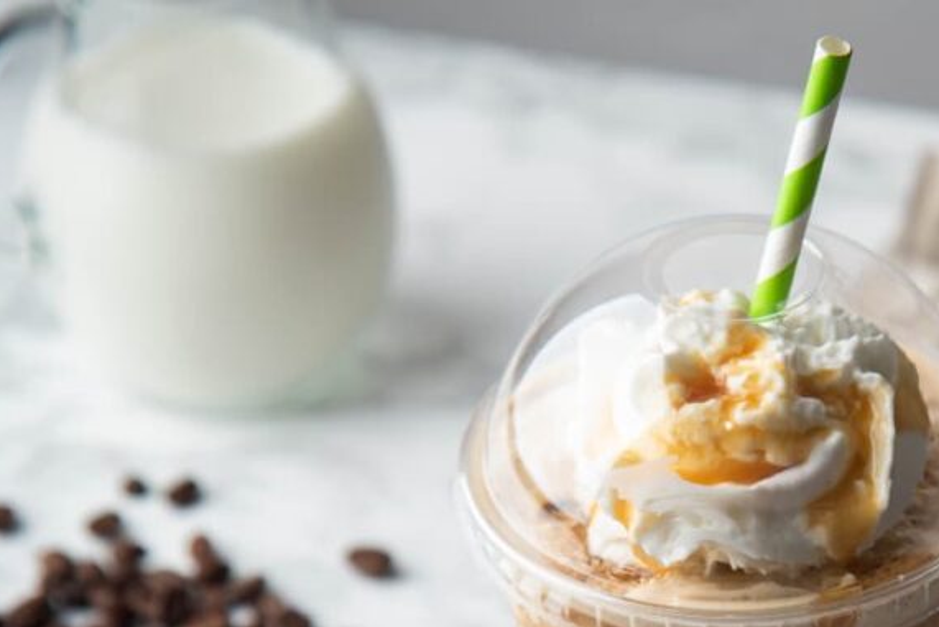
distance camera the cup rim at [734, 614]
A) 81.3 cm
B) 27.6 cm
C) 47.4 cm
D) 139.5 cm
C) 47.4 cm

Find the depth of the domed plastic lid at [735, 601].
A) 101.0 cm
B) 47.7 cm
B) 47.7 cm

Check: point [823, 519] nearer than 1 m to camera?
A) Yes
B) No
A) Yes

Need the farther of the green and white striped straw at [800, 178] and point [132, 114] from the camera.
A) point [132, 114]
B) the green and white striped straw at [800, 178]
A) point [132, 114]

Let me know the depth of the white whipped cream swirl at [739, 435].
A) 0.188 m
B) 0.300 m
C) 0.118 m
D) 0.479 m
D) 0.479 m

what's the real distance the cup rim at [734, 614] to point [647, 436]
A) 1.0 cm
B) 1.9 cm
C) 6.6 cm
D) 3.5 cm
D) 3.5 cm

